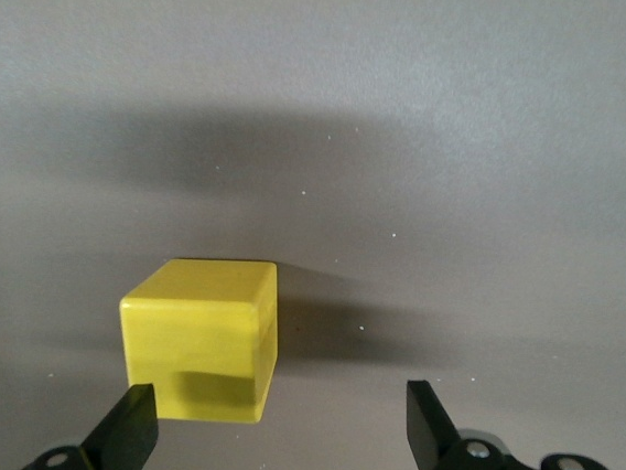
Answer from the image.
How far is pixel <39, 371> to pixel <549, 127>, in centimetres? Straight line: 26.6 centimetres.
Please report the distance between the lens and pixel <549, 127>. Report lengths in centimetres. Estimated at 17.2 centimetres.
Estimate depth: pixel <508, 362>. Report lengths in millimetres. Pixel <508, 362> sits about 197 millimetres away.
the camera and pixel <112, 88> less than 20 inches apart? yes
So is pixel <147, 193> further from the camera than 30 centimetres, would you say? no
